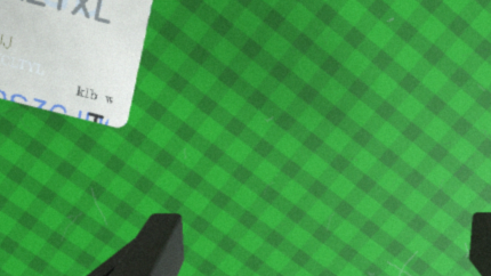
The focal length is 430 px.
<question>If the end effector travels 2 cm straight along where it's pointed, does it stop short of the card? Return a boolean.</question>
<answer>true</answer>
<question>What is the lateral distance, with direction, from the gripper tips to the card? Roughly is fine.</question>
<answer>I'd say 8 cm to the left.</answer>
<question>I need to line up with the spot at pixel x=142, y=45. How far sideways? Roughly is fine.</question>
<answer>Approximately 6 cm to the left.</answer>
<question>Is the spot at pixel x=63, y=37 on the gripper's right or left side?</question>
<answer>From what I can see, left.</answer>
